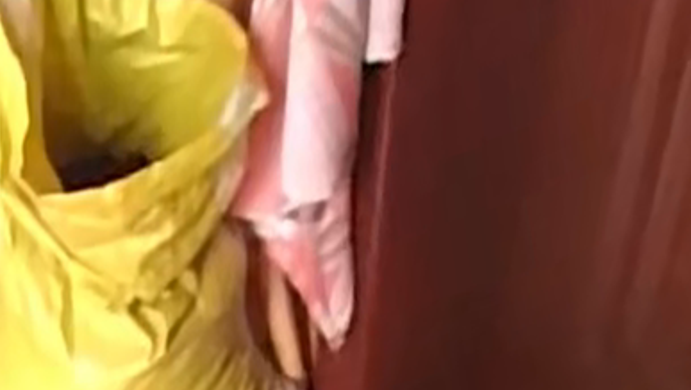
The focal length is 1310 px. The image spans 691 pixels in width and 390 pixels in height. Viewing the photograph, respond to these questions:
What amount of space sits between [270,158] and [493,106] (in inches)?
9.81

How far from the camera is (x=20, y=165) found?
1221mm

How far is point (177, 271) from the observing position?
1.364m

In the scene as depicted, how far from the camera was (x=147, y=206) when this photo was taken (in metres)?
1.245

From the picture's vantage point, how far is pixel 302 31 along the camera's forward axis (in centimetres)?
126.0

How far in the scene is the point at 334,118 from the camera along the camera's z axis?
4.413ft

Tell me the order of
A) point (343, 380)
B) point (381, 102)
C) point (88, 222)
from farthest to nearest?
point (343, 380) → point (381, 102) → point (88, 222)

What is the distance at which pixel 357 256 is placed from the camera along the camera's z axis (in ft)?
4.876

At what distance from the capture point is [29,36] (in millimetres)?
1351

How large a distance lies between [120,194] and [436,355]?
0.527 meters

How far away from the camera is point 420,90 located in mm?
1362

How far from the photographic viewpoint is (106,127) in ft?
5.303

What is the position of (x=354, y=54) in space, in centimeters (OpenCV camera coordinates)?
(0.9, -14.0, 130.7)

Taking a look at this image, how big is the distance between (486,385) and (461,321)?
11.6 cm

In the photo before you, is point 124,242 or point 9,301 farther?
point 9,301

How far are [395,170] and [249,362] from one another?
31.1cm

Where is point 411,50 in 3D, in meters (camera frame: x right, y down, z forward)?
(0.066, -0.144, 1.316)

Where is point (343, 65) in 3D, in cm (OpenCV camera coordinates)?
(-0.2, -12.8, 129.9)

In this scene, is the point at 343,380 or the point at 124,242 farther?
the point at 343,380

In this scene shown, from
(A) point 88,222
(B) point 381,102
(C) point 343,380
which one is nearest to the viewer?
(A) point 88,222

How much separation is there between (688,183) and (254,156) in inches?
17.33

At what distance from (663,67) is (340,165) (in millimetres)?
352
